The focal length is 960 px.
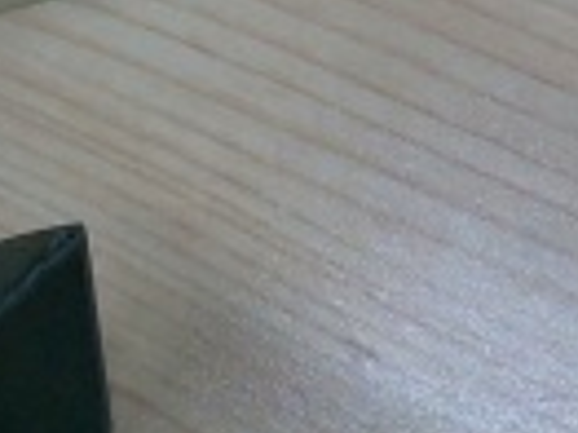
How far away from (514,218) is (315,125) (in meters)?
0.03

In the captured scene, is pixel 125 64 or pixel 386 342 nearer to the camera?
pixel 386 342

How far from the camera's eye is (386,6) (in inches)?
4.78

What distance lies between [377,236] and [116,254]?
0.03m

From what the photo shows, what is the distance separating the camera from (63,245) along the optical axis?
0.09 meters

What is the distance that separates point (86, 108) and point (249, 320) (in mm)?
35

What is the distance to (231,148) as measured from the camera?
116mm

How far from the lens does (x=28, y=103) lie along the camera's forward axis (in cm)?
12.4

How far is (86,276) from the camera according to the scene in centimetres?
8.7

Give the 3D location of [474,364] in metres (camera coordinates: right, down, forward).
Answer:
(0.020, 0.016, 0.100)

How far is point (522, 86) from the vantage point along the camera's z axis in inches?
4.44

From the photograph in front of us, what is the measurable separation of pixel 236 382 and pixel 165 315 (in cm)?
1.1

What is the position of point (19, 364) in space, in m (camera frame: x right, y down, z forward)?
(-0.019, 0.011, 0.077)

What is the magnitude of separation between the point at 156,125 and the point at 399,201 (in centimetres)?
3.1

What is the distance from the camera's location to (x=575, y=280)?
10.1 centimetres

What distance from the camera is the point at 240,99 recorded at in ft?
0.39

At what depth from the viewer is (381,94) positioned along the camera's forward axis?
0.12 m

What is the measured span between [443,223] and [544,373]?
0.067 ft

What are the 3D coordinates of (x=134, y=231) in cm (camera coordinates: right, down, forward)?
(-1.7, 0.2, 11.4)
